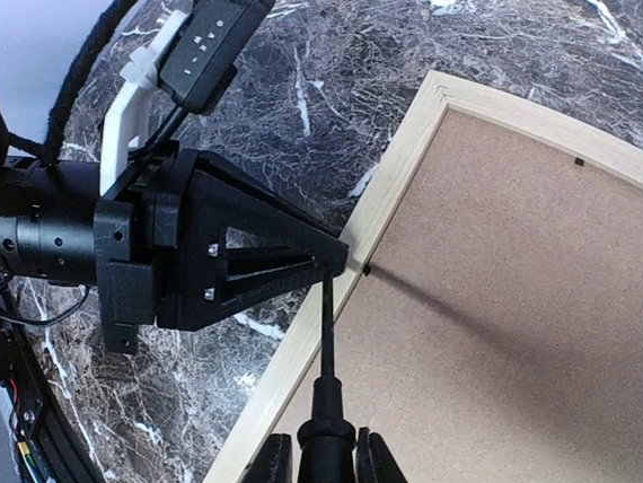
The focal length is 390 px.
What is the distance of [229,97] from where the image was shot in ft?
0.933

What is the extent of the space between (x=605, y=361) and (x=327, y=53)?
25.4 cm

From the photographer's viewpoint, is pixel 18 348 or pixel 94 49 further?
pixel 18 348

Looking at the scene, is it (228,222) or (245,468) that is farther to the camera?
(245,468)

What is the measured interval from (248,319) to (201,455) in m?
0.099

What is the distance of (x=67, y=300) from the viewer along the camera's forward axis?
31.2 cm

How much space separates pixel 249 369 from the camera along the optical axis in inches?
8.63

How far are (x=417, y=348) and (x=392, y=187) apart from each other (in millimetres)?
77

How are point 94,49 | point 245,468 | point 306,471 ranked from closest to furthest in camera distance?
point 306,471 → point 94,49 → point 245,468

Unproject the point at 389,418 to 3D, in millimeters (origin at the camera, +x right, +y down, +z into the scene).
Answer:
(31, 81, 163)

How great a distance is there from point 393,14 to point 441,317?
21.4 cm

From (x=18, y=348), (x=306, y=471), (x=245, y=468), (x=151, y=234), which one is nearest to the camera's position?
(x=306, y=471)

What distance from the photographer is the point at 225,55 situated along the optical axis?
0.124m

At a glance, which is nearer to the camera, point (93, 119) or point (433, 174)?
point (433, 174)

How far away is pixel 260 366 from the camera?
0.217 metres

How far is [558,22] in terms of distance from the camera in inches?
7.61

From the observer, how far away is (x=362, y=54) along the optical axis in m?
0.245

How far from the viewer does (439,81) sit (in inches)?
7.50

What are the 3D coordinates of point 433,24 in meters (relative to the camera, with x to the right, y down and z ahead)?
(0.076, -0.149, 0.229)

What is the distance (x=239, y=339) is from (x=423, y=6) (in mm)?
259

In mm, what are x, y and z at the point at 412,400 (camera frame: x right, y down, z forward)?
(41, 71, 161)

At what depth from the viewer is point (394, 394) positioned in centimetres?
16.5

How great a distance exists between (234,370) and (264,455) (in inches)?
6.28
